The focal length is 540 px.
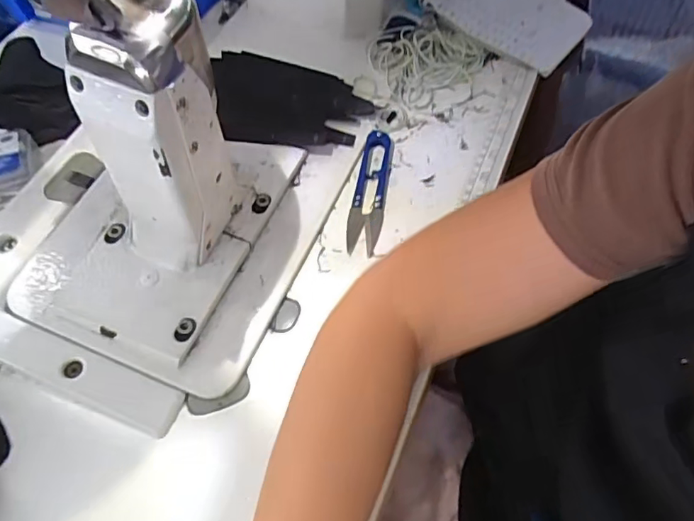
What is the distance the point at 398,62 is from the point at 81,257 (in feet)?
1.04

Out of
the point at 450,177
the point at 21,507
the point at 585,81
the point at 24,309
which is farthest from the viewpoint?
the point at 585,81

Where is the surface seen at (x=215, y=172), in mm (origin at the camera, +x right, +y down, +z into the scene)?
(-87, -58, 359)

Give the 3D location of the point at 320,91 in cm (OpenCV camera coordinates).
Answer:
(-2.3, -14.8, 47.3)

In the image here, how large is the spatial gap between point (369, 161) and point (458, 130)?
8.2cm

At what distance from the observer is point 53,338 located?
14.71 inches

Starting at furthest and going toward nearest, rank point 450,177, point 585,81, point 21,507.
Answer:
point 585,81, point 450,177, point 21,507

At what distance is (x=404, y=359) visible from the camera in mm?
295

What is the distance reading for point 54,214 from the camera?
429 millimetres

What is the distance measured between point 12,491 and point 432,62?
45.9 centimetres

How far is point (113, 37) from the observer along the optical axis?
0.850ft

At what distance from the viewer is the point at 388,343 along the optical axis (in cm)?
29.3

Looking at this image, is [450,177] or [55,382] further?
[450,177]

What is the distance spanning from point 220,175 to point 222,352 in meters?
0.12

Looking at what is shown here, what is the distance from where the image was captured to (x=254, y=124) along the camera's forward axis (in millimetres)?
448

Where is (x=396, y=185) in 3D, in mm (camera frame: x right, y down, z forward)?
(41, -61, 439)

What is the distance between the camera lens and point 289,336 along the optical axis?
380mm

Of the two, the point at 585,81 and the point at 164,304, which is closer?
the point at 164,304

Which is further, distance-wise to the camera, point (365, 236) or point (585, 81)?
point (585, 81)

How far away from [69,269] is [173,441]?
149 millimetres

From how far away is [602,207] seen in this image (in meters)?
0.23

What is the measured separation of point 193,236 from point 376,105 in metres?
0.21

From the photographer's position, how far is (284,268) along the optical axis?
0.40 m
